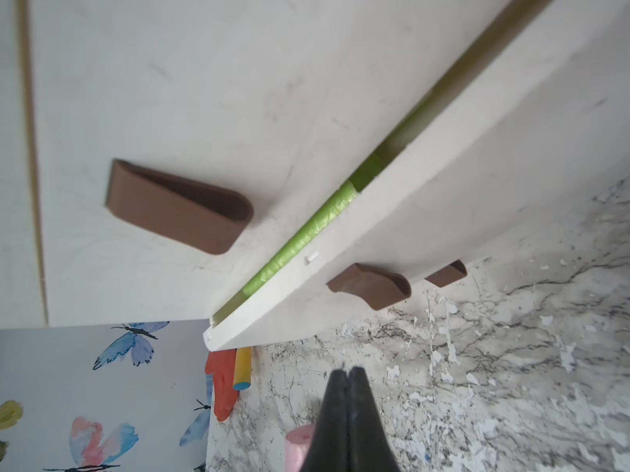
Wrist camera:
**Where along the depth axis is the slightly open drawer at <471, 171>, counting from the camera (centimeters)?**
around 6.8 centimeters

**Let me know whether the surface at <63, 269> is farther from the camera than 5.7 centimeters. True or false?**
true

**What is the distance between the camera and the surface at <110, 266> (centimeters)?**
around 11.0 centimeters

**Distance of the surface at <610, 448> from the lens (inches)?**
around 5.0 inches

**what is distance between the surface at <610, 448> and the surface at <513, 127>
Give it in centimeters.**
around 18.6 centimeters

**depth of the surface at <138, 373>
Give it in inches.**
around 22.4 inches

